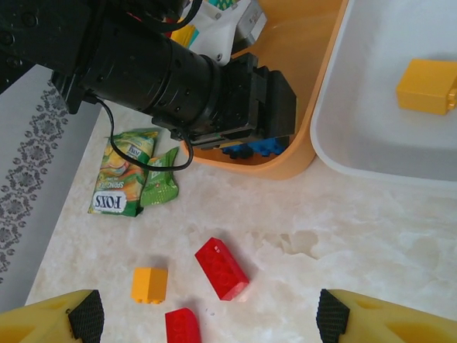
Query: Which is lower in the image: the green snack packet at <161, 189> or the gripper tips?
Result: The gripper tips are lower in the image.
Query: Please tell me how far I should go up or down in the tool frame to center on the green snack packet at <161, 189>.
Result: Move the gripper 0.123 m down.
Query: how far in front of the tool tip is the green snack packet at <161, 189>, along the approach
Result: 0.335 m more.
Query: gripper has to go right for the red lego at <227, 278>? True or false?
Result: true
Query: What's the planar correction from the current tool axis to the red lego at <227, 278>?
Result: It's 0.019 m right and 0.153 m down in the gripper's frame.
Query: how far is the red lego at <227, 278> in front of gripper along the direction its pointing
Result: The red lego at <227, 278>: 0.181 m.
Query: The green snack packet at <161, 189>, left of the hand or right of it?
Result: Easy: left.
